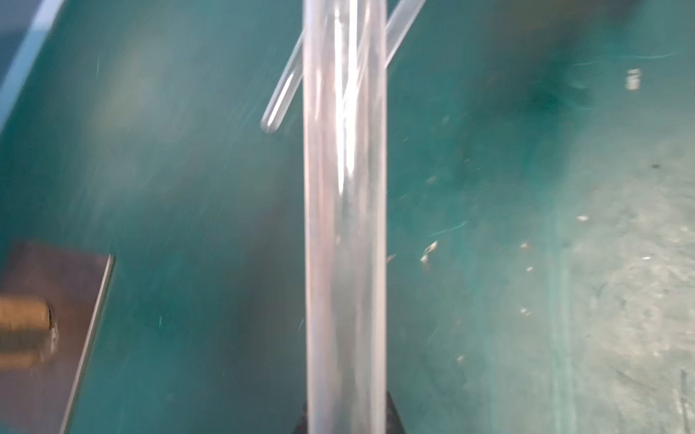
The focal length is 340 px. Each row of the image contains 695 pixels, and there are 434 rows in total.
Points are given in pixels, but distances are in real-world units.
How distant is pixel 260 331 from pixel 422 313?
0.106m

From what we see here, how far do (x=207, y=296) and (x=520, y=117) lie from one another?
0.233 m

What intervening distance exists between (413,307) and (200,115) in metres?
0.224

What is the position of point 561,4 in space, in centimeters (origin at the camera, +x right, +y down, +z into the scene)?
(13.1, -12.2, 20.5)

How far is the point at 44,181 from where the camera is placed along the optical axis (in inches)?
13.04

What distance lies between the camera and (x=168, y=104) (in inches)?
11.70

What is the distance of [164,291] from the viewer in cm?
25.3

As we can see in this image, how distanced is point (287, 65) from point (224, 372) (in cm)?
21.4

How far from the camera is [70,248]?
0.972 ft

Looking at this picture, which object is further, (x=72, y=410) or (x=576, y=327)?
(x=72, y=410)

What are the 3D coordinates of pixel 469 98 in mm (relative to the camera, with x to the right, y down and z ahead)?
(76, -69, 211)

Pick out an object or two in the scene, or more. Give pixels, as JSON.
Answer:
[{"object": "clear test tube", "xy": [344, 172]}]

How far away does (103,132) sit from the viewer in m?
0.317

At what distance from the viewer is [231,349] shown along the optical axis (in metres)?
0.225

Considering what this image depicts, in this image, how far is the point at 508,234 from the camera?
187 millimetres

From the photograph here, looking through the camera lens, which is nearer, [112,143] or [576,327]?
[576,327]

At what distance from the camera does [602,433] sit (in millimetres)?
157
